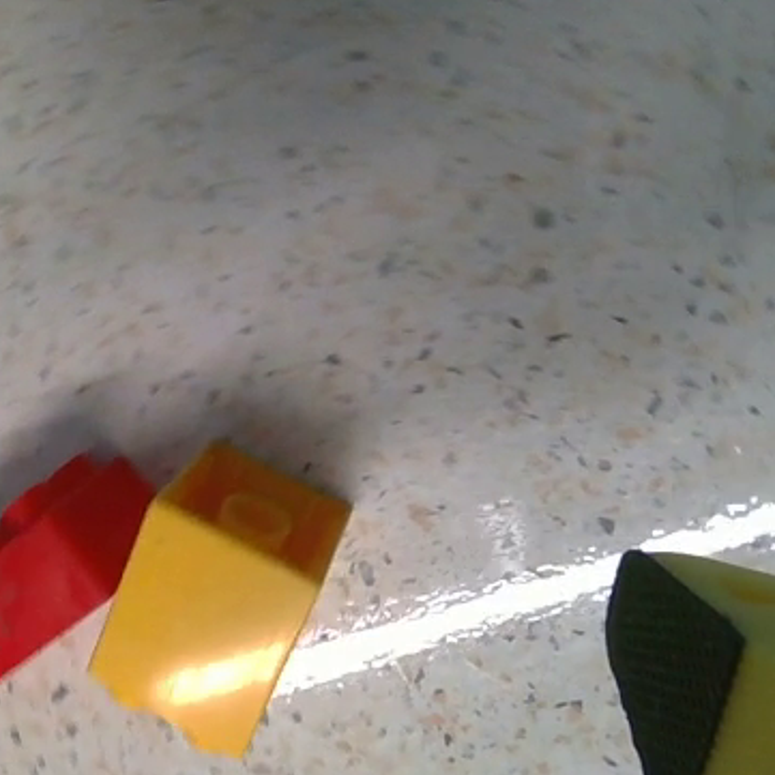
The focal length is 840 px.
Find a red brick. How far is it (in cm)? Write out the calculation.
Pixel: (52, 561)
Edge pixels: (3, 513), (80, 619)
Size in the image = √((80 − 3)² + (619 − 513)²) = 131 px
Actual size ≈ 2.5 cm
Distance from the camera = focal length × actual size ÷ size in the image = 840 × 2.5 ÷ 131 = 16.0 cm
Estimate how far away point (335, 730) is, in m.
0.173
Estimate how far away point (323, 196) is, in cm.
15.7
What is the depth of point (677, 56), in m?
0.139
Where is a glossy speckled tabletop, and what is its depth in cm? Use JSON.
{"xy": [557, 299], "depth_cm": 15.0}
